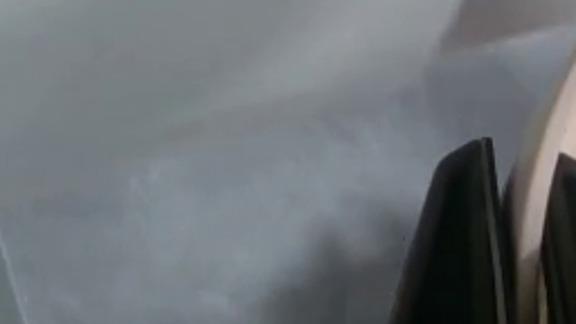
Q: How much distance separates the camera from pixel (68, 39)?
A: 33.3 cm.
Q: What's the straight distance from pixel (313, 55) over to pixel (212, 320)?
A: 40.4 cm.
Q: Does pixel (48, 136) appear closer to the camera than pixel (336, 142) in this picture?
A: Yes.
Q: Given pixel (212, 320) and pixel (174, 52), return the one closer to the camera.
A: Pixel (174, 52).
